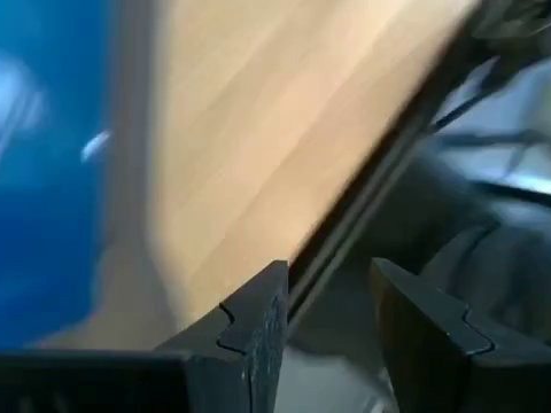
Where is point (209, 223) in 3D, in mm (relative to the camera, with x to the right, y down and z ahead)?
(-32, 8, 182)

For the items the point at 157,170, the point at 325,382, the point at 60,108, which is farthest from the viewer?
the point at 325,382

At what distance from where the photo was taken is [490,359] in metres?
0.053

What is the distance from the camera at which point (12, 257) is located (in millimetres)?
137

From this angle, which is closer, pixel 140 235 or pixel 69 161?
pixel 69 161

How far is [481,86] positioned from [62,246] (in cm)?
27.6

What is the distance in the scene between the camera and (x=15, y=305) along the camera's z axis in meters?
0.141

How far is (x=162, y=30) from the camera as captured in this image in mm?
151

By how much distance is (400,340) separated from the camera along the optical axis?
8.0 centimetres

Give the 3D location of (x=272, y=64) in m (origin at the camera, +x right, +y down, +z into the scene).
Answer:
(-0.001, -0.070, 0.184)

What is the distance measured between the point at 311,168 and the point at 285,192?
2.2 cm

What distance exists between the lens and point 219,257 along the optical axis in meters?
0.190

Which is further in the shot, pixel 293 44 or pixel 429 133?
pixel 429 133

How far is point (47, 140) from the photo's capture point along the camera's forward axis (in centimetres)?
13.6

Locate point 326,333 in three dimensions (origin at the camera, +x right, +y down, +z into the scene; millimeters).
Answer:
(35, 86, 251)

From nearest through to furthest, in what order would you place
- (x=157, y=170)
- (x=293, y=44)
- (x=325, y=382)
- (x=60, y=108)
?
(x=60, y=108) < (x=157, y=170) < (x=293, y=44) < (x=325, y=382)

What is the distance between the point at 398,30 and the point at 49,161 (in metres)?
0.210

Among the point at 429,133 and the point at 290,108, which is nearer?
the point at 290,108

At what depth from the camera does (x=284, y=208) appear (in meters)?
0.208

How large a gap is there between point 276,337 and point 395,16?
22.0 centimetres

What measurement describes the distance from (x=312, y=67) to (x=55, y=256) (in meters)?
0.152

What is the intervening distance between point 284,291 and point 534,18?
0.876 feet

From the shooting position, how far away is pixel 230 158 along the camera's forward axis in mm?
182
